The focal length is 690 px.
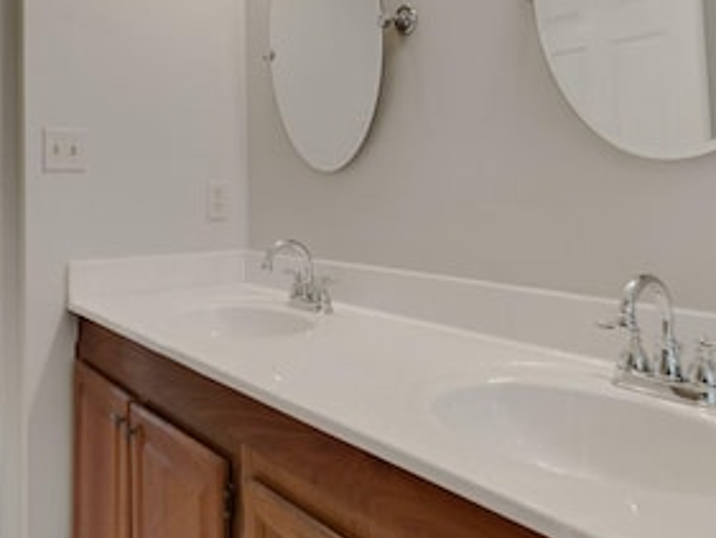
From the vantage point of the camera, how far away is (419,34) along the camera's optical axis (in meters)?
1.50

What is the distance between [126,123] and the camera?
186cm

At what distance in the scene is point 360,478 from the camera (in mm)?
935

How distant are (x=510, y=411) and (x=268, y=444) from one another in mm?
373

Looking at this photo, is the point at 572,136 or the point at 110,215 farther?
the point at 110,215

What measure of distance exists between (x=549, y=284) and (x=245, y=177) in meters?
1.11

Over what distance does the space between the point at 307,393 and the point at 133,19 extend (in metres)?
1.35

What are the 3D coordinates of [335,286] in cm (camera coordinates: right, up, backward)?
(-7, -3, -175)

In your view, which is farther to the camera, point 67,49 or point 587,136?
point 67,49

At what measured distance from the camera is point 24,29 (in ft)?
5.44

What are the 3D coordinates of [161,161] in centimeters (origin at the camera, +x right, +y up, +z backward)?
(-58, 32, -194)

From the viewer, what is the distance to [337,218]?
69.6 inches

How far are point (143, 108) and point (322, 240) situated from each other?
650 millimetres

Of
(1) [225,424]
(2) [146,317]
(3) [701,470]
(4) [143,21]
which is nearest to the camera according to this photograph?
(3) [701,470]

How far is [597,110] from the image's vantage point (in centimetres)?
120

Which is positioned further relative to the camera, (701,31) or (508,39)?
(508,39)

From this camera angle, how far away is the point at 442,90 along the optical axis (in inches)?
57.7

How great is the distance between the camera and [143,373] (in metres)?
1.46

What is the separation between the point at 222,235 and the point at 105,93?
1.80 ft

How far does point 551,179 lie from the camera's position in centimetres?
129

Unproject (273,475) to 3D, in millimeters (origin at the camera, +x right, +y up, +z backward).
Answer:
(-135, -304, -1091)

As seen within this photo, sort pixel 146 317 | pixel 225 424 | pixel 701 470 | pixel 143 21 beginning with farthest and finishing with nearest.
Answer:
pixel 143 21 > pixel 146 317 > pixel 225 424 > pixel 701 470

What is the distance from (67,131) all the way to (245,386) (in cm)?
107
